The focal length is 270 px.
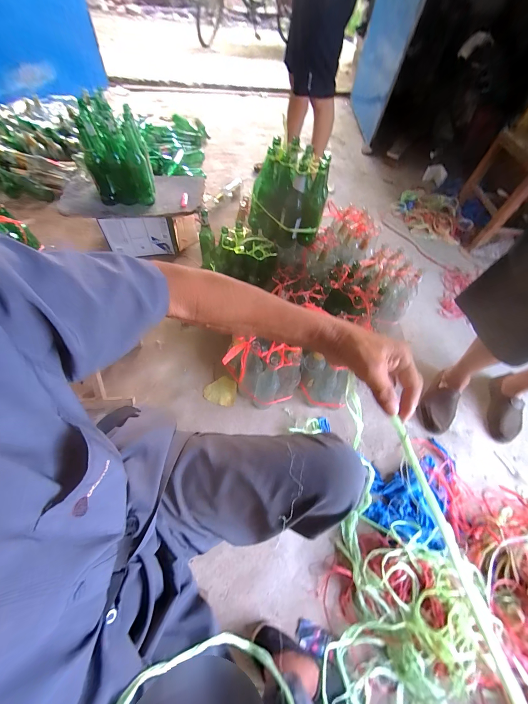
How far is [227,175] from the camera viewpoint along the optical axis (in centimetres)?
161.7

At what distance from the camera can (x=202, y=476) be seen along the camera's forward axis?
39.7cm

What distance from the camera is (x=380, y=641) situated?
0.60 meters

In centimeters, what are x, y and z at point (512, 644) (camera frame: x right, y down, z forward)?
(54.7, 64.5, 59.5)

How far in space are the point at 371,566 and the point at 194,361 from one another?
0.80 metres

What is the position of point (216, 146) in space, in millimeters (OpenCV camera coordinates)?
(-289, -1251, 1643)

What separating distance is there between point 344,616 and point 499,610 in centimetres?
37.0

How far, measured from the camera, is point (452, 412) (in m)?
0.87

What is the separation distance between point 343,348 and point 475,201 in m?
1.88

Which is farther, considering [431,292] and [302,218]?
[431,292]

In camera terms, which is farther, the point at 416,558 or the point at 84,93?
the point at 84,93

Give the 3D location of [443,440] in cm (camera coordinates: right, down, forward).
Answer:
(58.2, 28.6, 87.1)

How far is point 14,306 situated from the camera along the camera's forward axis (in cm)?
19.8

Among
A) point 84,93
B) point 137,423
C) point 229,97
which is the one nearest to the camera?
point 137,423

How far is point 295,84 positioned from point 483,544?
1.92 meters

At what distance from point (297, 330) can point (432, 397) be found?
82.2 centimetres

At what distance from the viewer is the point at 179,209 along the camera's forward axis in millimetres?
1059

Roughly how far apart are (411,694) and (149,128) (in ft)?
7.83

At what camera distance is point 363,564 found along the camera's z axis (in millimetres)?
662

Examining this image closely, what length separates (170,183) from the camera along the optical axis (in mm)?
1134

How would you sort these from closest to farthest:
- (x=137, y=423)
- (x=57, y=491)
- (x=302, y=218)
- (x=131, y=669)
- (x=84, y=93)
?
(x=57, y=491)
(x=131, y=669)
(x=137, y=423)
(x=302, y=218)
(x=84, y=93)

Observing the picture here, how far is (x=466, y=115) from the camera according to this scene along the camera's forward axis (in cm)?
162.7

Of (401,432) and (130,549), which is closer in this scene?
(401,432)
